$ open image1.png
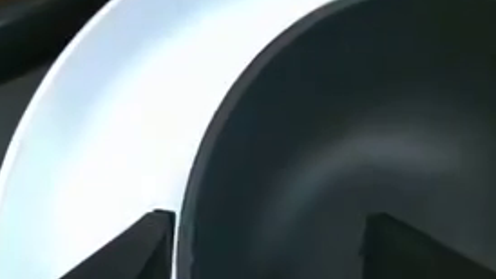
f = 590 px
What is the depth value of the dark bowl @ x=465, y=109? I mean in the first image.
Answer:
189 mm
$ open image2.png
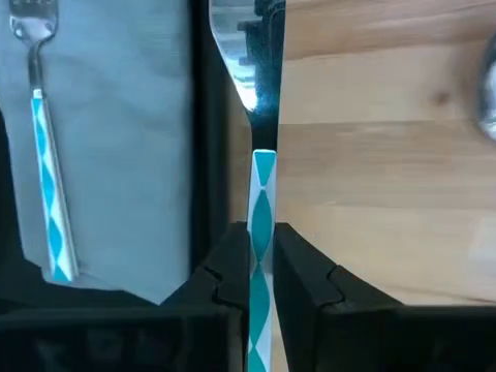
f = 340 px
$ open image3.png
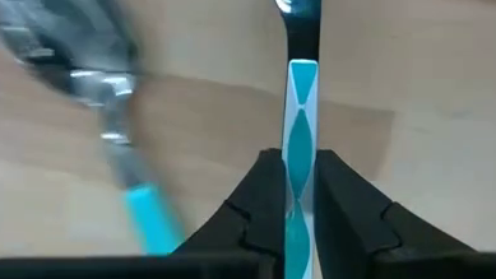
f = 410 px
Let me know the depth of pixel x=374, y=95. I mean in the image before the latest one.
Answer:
157 mm
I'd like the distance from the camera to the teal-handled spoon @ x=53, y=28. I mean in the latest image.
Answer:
113 mm
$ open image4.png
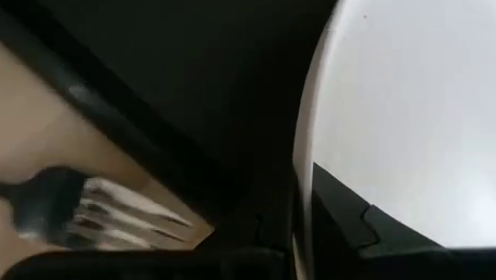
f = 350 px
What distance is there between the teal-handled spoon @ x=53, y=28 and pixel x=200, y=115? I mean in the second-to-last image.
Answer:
48 mm
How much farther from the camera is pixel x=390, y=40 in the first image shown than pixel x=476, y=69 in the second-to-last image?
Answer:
62 mm
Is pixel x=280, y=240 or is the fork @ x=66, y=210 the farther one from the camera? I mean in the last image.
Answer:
the fork @ x=66, y=210
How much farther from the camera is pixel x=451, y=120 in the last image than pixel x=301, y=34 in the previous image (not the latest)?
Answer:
48 mm
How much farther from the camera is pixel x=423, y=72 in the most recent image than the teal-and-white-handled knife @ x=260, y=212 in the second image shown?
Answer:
38 mm
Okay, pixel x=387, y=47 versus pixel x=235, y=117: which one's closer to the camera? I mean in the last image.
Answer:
pixel x=387, y=47
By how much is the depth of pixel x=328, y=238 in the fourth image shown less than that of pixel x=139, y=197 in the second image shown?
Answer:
118 mm
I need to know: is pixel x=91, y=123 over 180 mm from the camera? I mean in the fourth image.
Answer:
no
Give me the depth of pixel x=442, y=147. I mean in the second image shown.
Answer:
157 mm
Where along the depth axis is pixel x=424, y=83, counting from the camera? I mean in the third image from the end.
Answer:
150 mm
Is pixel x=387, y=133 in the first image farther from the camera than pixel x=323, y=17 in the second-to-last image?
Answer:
yes
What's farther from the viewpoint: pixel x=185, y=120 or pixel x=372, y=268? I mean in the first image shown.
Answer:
pixel x=185, y=120
